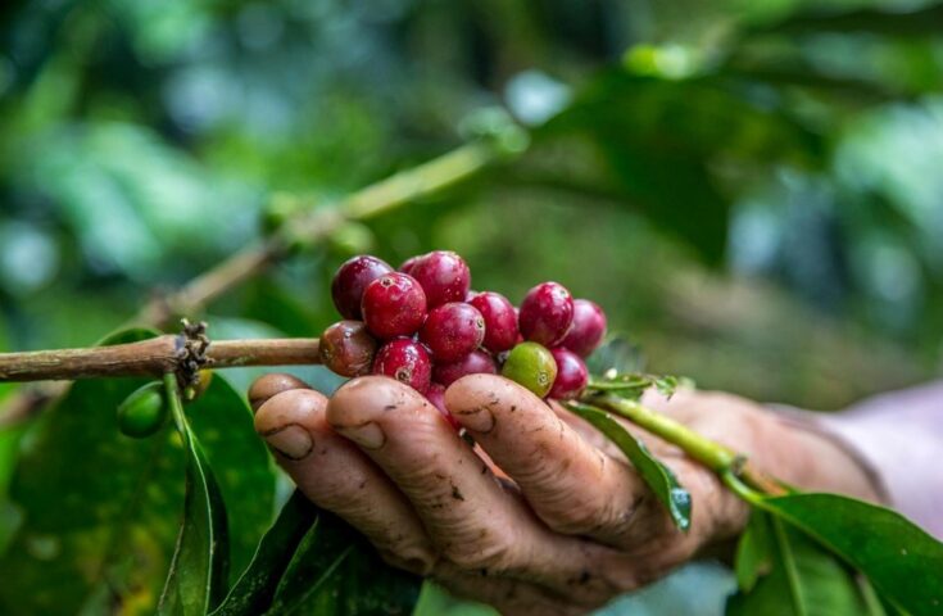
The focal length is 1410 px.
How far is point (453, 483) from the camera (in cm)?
32.2
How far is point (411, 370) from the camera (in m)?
0.321
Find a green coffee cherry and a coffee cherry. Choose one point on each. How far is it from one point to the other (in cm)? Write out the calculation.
Green coffee cherry: pixel (531, 367), depth ~ 32.8 cm
Coffee cherry: pixel (394, 306), depth ~ 31.8 cm
Gap in the image plane ~ 3.5 cm
Depth gap = 32.8 - 31.8 = 1.0 cm
Total distance = sqrt(gap in the image plane**2 + depth gap**2) = sqrt(3.5**2 + 1.0**2) = 3.6 cm
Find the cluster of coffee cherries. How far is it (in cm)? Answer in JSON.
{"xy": [456, 327], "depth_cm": 32.1}
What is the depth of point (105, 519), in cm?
38.5
